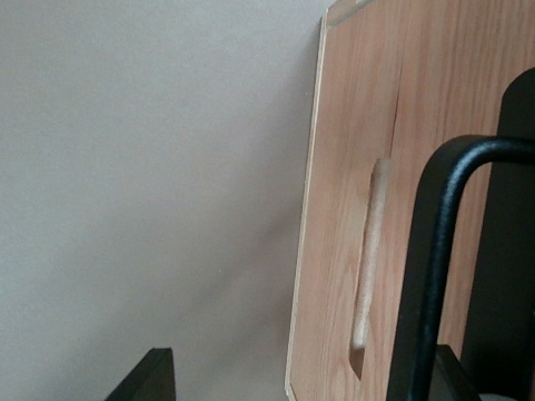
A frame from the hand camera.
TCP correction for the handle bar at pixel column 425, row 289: 37 mm right, then 35 mm up
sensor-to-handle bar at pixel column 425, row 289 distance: 116 mm
